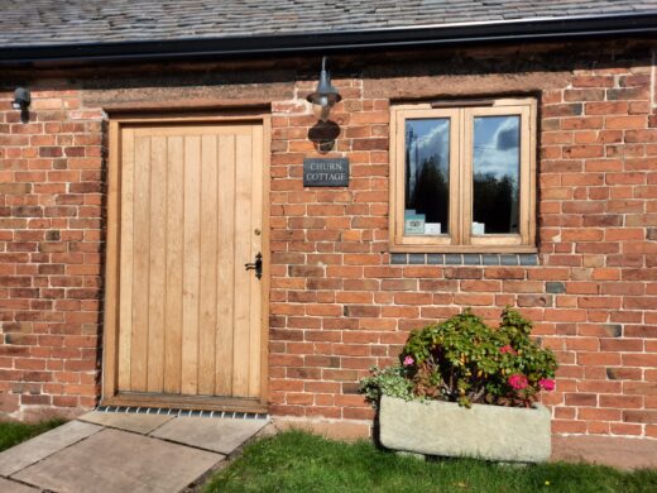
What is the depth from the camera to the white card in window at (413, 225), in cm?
351.8
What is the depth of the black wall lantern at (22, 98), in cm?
368.6
